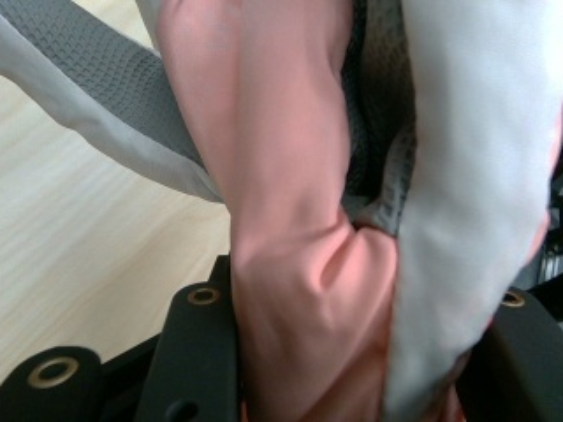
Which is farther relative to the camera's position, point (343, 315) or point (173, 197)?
point (173, 197)

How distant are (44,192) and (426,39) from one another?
224mm

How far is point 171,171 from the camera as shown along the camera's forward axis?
0.095 metres

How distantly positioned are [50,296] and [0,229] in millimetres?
43

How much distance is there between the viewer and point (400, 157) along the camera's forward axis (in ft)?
0.218

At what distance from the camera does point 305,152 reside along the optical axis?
65mm

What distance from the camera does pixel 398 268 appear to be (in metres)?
0.064

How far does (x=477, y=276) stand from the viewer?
0.061 m

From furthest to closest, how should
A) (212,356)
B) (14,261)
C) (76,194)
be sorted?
1. (76,194)
2. (14,261)
3. (212,356)

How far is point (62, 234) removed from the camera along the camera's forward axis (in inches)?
8.44

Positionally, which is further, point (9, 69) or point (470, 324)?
point (9, 69)

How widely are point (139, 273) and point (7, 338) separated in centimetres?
6.7

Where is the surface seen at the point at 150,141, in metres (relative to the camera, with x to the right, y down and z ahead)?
(-0.031, -0.017, 0.092)

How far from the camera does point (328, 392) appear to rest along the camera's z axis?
2.68 inches

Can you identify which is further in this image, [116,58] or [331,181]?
[116,58]

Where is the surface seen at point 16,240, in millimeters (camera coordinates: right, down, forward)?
(-139, 15, 205)

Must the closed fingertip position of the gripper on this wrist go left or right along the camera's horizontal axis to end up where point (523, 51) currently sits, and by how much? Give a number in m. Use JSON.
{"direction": "right", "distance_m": 0.020}

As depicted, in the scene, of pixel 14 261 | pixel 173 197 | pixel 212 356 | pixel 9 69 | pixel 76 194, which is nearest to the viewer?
pixel 212 356

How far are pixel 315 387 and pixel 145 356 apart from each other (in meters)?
0.032

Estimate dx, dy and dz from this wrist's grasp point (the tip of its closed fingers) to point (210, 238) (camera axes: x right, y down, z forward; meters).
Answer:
(-0.060, 0.010, 0.135)

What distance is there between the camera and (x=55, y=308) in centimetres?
20.2

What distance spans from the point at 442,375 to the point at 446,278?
0.062ft

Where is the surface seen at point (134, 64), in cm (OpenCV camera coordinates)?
(-3.6, -3.7, 9.6)

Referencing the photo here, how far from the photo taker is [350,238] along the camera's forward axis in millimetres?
66

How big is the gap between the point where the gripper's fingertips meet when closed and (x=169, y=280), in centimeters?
14.6

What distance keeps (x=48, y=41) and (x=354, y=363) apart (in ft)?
0.312

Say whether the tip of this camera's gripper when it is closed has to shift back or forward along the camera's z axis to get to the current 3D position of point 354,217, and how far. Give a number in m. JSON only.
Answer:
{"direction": "back", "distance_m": 0.042}
